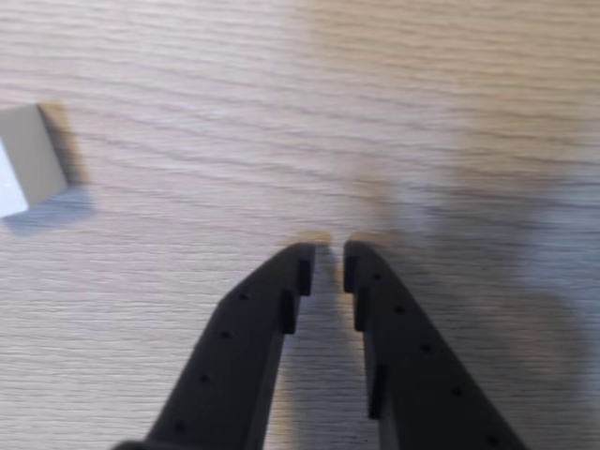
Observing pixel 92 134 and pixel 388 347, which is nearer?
pixel 388 347

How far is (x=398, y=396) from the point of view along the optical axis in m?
0.07

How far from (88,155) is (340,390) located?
120mm

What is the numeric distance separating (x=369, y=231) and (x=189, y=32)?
0.08 m

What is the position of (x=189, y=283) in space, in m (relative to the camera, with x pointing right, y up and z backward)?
(-0.033, -0.023, -0.135)

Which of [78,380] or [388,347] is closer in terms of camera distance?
[388,347]

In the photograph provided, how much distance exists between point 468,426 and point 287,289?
56 mm

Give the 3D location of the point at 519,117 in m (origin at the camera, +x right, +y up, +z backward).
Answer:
(0.074, 0.031, -0.120)

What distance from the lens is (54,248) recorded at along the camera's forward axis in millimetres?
129

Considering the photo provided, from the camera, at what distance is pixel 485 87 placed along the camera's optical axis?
0.384 feet

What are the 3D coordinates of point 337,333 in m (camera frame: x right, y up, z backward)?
(0.016, -0.041, -0.140)

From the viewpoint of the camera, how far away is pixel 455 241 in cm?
13.3

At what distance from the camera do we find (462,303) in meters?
0.14

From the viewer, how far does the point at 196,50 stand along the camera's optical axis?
4.48 inches

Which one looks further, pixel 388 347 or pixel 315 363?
pixel 315 363

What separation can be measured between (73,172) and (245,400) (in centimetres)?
9.3

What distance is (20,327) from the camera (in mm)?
138

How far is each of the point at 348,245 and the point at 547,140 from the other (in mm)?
77

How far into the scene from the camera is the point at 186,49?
4.47 inches

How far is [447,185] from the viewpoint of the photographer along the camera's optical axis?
127 millimetres
